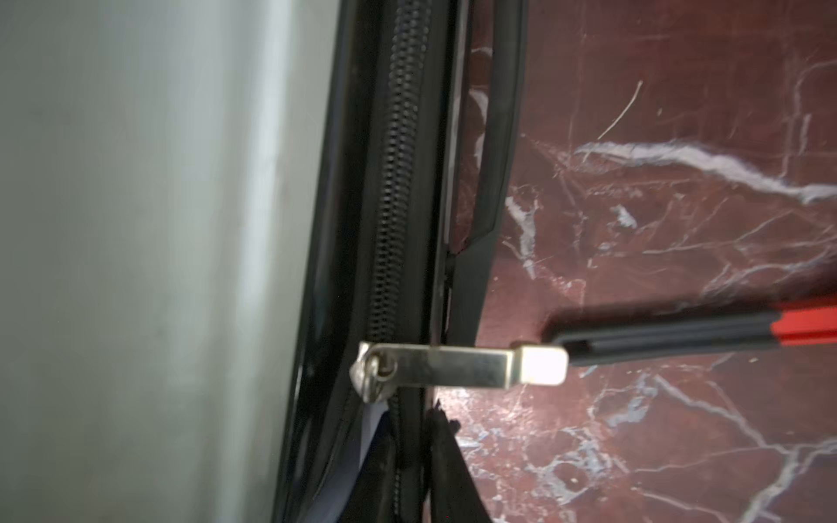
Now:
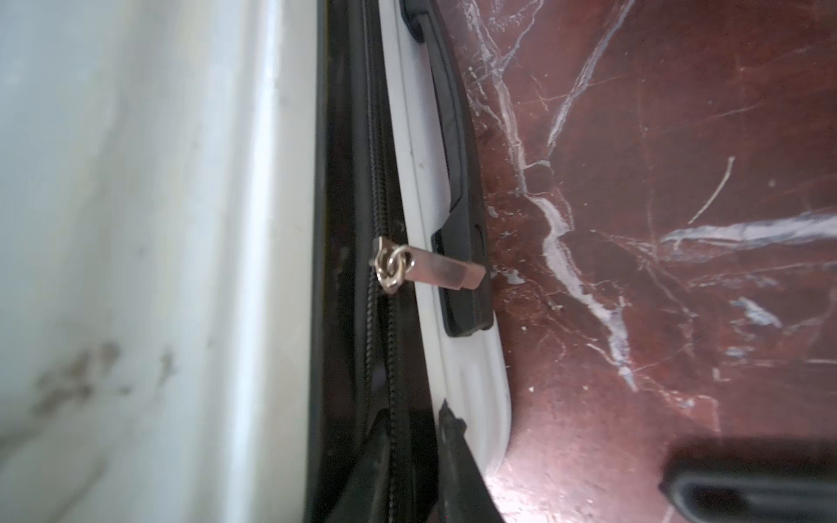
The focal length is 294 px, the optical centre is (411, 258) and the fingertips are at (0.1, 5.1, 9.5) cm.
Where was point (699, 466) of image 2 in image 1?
[567, 328]
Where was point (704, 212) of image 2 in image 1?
[610, 129]
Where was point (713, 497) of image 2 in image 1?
[574, 346]
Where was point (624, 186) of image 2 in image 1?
[556, 93]
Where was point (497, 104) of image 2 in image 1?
out of view
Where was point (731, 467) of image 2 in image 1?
[586, 326]
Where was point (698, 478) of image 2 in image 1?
[568, 336]
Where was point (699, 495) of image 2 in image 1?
[567, 346]
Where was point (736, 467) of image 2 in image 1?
[588, 326]
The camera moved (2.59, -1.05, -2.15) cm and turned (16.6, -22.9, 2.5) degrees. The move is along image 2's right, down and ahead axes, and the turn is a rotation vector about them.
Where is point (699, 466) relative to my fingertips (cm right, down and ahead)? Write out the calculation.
Same point in image 1: (567, 328)
Lens distortion: small
Without the rotation = (567, 328) rotated by (-16.6, 22.9, -2.5) degrees = (831, 472)
Disparity in x = 831 - 699 = 132 px
Pixels from centre = 831 - 411 = 420 px
Depth = (focal length · move right - pixels from centre · move ahead) / disparity = (294 · 2.59 - 420 · (-2.15)) / 132 = (761.46 - (-903)) / 132 = 1664.46 / 132 = 12.6 cm
Right of the camera ≈ 12.4 cm
Down from the camera ≈ 8.4 cm
Offset = (right, down, depth) - fingertips = (12.4, 8.4, 12.6) - (0.1, 5.1, 9.5) = (12.3, 3.3, 3.1) cm
Would closing now pinch that exact spot? no
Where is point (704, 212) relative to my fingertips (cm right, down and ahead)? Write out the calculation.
Same point in image 1: (610, 129)
Lens distortion: small
Without the rotation = (610, 129) rotated by (-16.6, 22.9, -2.5) degrees = (810, 173)
Disparity in x = 810 - 704 = 106 px
Pixels from centre = 810 - 411 = 399 px
Depth = (focal length · move right - pixels from centre · move ahead) / disparity = (294 · 2.59 - 399 · (-2.15)) / 106 = (761.46 - (-857.85)) / 106 = 1619.31 / 106 = 15.3 cm
Right of the camera ≈ 15.3 cm
Down from the camera ≈ -2.2 cm
Offset = (right, down, depth) - fingertips = (15.3, -2.2, 15.3) - (0.1, 5.1, 9.5) = (15.2, -7.3, 5.8) cm
Would closing now pinch that exact spot? no
